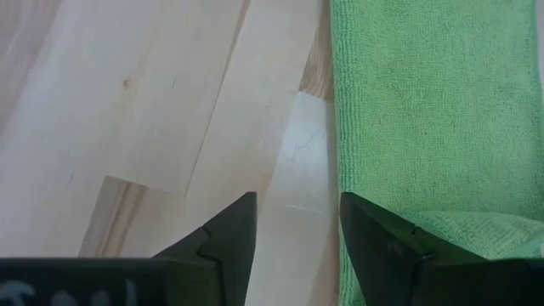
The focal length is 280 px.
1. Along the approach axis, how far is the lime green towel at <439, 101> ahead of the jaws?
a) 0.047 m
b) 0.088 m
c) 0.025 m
b
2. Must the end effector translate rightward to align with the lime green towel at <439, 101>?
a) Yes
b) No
a
